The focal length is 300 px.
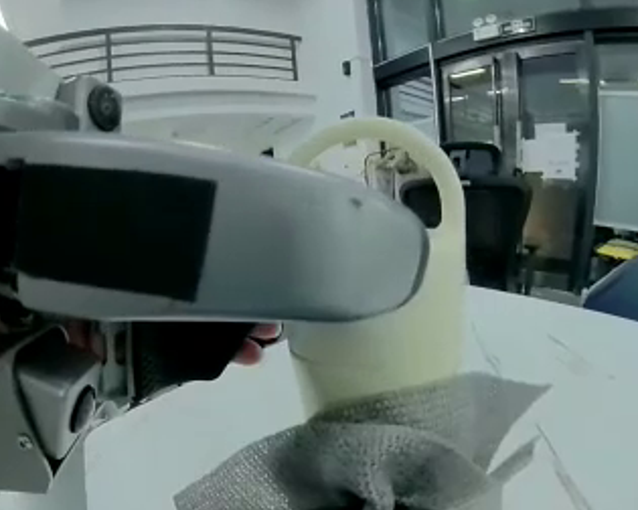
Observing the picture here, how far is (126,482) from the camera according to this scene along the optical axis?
216 mm

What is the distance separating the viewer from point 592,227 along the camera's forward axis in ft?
7.285

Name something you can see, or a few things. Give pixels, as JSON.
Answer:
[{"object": "container", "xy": [381, 361]}, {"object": "grey mesh cloth", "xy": [371, 444]}]

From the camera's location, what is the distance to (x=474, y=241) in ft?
3.709

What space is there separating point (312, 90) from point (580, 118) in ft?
11.718

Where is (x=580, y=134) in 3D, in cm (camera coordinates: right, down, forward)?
(222.7, -128.5, 223.7)

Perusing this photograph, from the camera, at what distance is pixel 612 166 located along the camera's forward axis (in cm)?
204.7

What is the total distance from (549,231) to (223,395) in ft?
10.734

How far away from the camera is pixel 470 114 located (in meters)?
3.137

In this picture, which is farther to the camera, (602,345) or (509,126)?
(509,126)

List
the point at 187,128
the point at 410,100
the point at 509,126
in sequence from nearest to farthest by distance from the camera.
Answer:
the point at 509,126 → the point at 410,100 → the point at 187,128

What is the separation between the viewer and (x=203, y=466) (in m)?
0.228

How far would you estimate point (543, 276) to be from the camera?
2.663 m

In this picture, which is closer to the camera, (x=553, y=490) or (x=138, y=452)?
(x=553, y=490)

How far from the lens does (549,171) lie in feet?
8.244

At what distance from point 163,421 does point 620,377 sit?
1.753ft

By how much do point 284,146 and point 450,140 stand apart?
10.030 feet

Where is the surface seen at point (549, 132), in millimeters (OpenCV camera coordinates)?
(2060, -1322, 2471)
